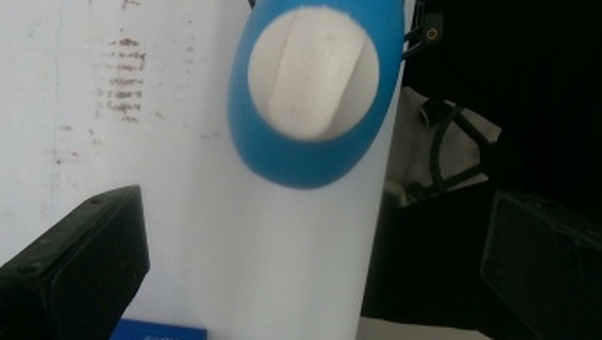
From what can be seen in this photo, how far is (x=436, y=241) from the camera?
52.7cm

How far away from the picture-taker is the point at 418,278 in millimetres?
536

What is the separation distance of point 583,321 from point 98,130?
0.352 meters

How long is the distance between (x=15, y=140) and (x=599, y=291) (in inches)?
15.81

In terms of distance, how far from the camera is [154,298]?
0.354 metres

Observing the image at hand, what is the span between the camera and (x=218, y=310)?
362 millimetres

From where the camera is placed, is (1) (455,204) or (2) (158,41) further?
(1) (455,204)

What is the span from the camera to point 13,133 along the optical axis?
0.323 meters

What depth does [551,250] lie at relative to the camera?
0.078 meters

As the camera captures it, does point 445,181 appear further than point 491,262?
Yes

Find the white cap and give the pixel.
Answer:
(312,71)

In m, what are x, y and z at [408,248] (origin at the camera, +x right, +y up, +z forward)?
(0.149, -0.110, 0.545)

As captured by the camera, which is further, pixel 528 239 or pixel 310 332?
pixel 310 332

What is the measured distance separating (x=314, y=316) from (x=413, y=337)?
867mm

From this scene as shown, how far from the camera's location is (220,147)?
1.150 ft

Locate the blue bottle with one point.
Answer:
(289,154)

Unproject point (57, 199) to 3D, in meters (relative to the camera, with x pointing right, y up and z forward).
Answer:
(-0.222, -0.026, 0.331)

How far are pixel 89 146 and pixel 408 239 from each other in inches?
16.67

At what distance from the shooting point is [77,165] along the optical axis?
330mm
